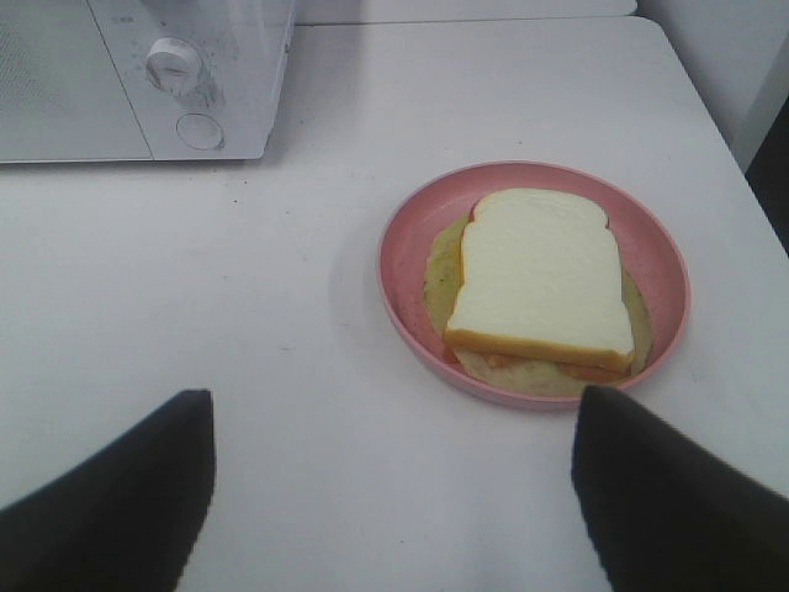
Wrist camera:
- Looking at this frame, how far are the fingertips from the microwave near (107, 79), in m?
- 0.442 meters
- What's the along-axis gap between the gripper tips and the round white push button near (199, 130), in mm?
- 410 millimeters
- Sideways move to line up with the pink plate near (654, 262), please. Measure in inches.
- right: 7.4 inches
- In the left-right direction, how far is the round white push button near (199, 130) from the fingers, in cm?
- left: 14.9 centimeters
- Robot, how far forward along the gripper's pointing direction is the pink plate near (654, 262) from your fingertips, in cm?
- 30.0 centimeters
